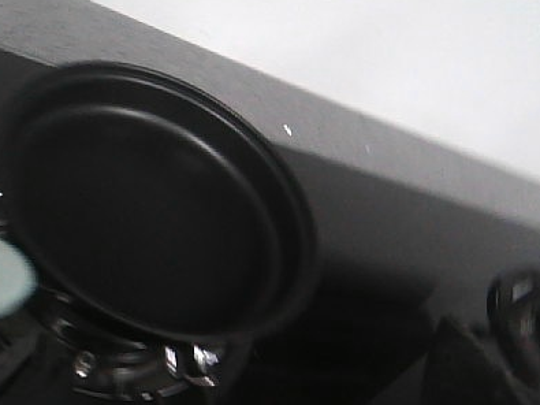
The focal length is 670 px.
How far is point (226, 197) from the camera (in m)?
0.373
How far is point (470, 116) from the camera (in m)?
0.716
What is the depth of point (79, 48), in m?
0.492
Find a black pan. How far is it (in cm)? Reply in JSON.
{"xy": [151, 203], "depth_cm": 34.5}
